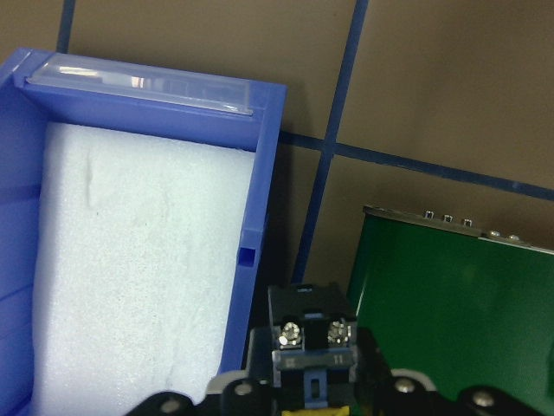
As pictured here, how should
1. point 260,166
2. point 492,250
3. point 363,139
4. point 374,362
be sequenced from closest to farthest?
point 374,362 < point 260,166 < point 492,250 < point 363,139

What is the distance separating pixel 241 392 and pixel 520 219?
330 millimetres

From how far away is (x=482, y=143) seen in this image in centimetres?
34.4

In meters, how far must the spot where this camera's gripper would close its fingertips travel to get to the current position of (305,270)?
0.199

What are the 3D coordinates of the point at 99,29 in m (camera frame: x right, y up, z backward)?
(-0.150, 0.150, -0.335)

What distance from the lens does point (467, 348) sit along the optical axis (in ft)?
0.966

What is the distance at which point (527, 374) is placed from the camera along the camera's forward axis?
29.8 cm

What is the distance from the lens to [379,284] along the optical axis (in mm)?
287

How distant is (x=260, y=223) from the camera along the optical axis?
21.8cm

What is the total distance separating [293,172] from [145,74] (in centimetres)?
13.9

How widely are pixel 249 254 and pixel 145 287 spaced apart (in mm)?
149

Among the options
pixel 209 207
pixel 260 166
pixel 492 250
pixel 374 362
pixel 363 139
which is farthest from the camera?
pixel 363 139

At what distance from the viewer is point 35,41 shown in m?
0.336

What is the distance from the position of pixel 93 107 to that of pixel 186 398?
0.246 meters

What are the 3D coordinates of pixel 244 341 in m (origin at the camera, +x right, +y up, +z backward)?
(-0.019, -0.073, -0.224)

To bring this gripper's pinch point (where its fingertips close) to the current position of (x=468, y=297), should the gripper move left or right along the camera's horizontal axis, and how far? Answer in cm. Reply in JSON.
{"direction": "right", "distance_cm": 12.4}

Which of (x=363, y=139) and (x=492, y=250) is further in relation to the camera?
(x=363, y=139)

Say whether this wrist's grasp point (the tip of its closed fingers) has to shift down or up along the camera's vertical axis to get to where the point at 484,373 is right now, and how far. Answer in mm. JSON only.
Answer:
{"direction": "down", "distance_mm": 64}

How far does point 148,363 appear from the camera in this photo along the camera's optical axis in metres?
0.335

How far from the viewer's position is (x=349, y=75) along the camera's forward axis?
1.107ft

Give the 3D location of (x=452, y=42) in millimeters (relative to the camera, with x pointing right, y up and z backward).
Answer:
(144, 139, -334)

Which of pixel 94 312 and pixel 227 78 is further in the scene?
pixel 94 312

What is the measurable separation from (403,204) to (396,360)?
0.130 m

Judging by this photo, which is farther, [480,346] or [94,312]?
[94,312]

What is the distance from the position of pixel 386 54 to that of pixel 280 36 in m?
0.089

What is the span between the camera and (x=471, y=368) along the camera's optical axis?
0.296 metres

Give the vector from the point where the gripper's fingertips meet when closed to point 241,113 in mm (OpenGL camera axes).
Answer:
(-38, 124, -118)
